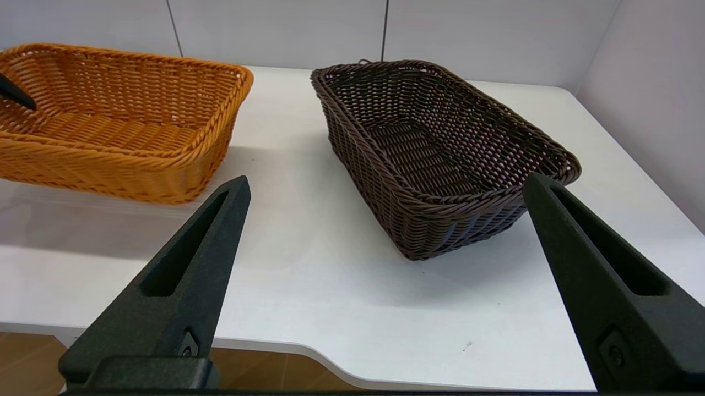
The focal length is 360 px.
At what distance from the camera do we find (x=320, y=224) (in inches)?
14.38

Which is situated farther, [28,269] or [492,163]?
[492,163]

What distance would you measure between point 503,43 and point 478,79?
0.245 feet

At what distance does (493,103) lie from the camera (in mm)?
398

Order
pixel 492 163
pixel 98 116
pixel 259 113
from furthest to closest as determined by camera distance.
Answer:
pixel 259 113 > pixel 98 116 > pixel 492 163

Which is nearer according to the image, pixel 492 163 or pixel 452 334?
pixel 452 334

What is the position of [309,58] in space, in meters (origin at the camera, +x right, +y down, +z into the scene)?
(-0.082, -0.270, 0.672)

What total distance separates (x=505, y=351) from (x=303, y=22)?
599 mm

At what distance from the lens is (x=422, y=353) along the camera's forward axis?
259 millimetres

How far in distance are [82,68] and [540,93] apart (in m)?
0.728

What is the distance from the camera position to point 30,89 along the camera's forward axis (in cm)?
42.4

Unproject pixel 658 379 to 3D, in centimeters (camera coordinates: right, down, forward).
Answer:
(5.5, 3.2, 6.4)

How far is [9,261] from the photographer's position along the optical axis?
0.315 metres

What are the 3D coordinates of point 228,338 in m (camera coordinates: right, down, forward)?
(-0.093, 0.103, 0.264)

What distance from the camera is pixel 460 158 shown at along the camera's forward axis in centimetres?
43.9

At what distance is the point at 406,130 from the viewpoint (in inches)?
19.83

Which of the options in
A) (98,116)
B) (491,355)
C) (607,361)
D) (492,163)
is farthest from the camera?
(98,116)

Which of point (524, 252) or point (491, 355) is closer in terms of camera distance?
point (491, 355)

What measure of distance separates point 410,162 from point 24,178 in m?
0.396

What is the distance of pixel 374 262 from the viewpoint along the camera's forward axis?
327mm

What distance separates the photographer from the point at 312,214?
1.238ft

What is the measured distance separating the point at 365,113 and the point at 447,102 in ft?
0.356

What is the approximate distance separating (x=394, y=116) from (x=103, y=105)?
1.266 feet
